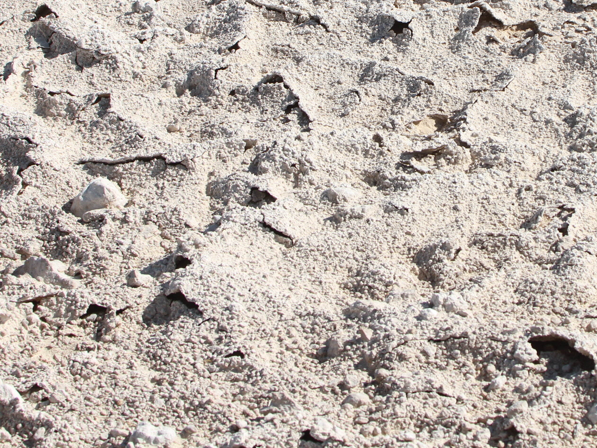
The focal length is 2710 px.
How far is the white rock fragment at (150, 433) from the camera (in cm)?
189.4
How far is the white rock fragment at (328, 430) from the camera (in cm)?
189.1
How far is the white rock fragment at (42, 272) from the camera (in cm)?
200.4
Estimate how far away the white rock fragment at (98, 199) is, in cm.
205.2
